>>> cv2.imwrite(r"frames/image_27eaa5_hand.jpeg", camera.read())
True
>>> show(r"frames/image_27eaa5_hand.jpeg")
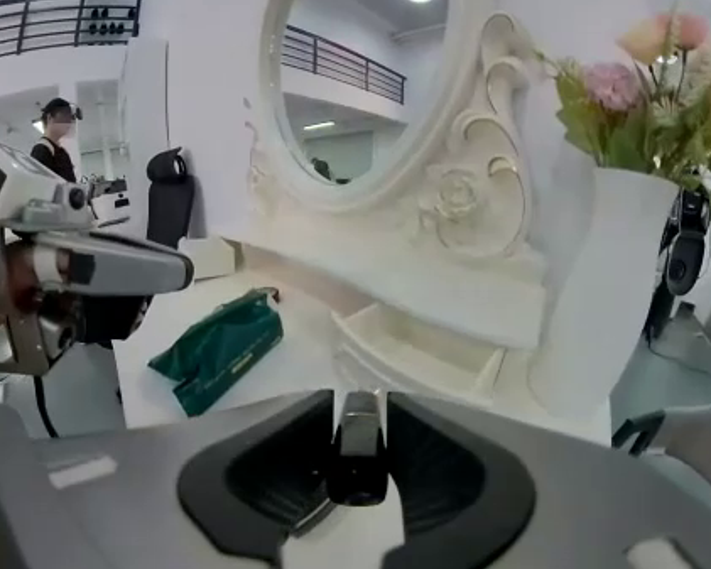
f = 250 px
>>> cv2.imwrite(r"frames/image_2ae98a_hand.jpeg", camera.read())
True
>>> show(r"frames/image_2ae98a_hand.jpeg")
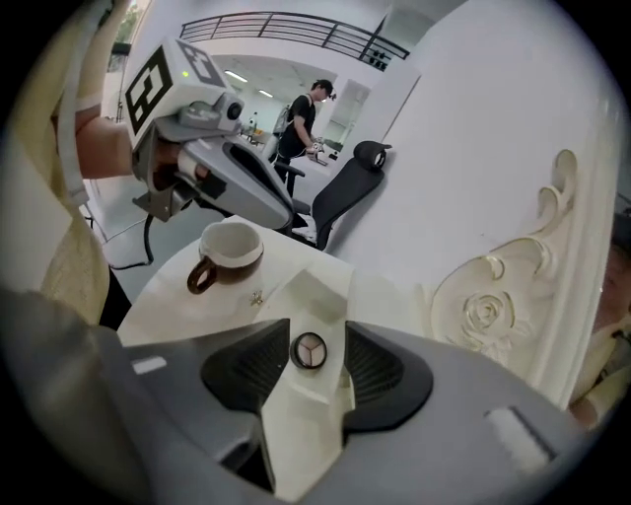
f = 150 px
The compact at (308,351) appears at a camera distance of 0.173 metres.
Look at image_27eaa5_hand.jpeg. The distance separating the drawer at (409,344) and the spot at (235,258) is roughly 0.450 metres.
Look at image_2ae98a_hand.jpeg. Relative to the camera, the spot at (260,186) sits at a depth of 0.117 metres.
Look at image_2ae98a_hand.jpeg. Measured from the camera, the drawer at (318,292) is 0.223 metres away.
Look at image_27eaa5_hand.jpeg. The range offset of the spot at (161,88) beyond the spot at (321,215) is 0.591 metres.
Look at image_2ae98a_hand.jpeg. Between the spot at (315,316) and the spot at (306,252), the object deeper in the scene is the spot at (306,252).
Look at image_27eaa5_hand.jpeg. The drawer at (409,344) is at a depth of 0.308 metres.
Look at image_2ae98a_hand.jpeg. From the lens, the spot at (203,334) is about 0.150 metres away.
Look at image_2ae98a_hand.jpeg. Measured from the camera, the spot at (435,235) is 0.277 metres away.
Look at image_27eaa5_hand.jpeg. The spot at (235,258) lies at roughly 0.563 metres from the camera.
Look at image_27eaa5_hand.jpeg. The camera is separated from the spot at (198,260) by 0.495 metres.
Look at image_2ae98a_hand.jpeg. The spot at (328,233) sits 0.909 metres from the camera.
